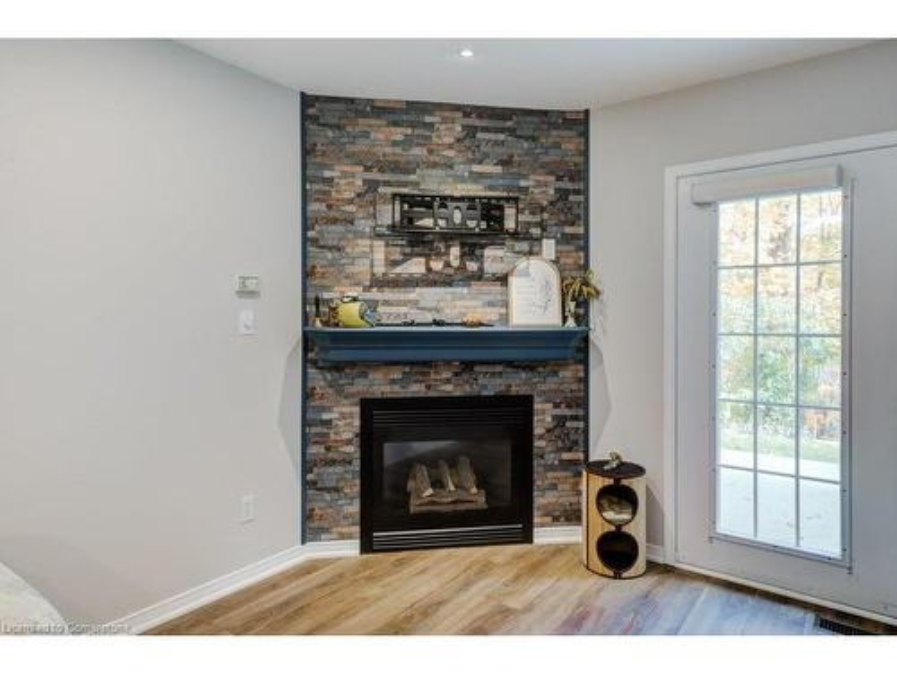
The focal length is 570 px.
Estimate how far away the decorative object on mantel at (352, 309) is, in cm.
278.8
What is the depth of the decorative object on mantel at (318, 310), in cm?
291.1
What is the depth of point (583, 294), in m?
3.076
